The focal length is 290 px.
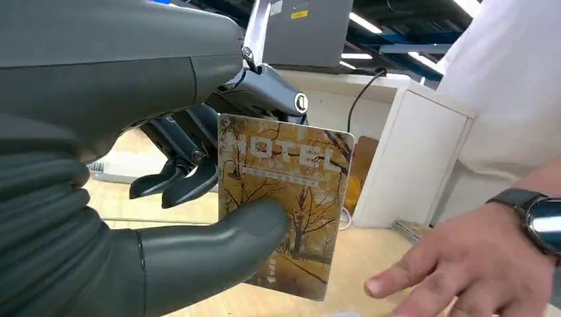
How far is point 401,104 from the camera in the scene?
1.493ft

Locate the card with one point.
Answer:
[284,205]

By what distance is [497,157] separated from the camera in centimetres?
55.2
